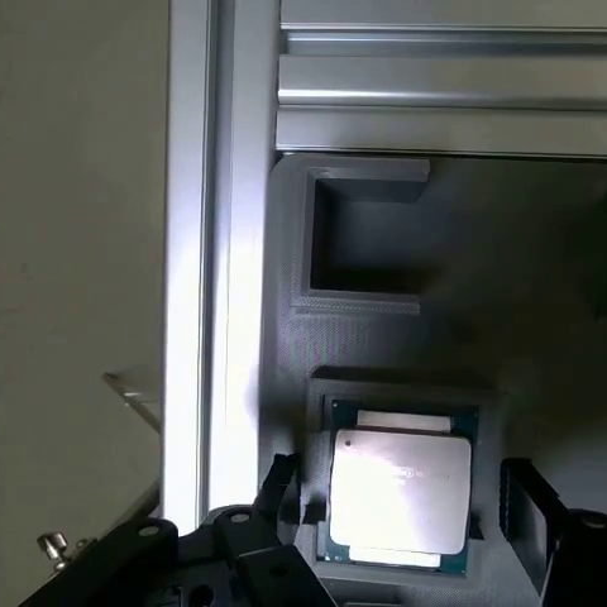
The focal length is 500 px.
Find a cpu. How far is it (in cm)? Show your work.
Position in the image: (400, 486)
Opposite edges: (391, 566), (405, 412)
Size in pixels = √((405 - 391)² + (566 - 412)²) = 155 px
Real size ≈ 4.9 cm
Distance = focal length × real size / size in pixels = 500 × 4.9 / 155 = 15.8 cm
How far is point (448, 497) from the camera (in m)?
0.147
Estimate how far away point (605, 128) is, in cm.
15.5
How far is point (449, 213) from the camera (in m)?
0.154
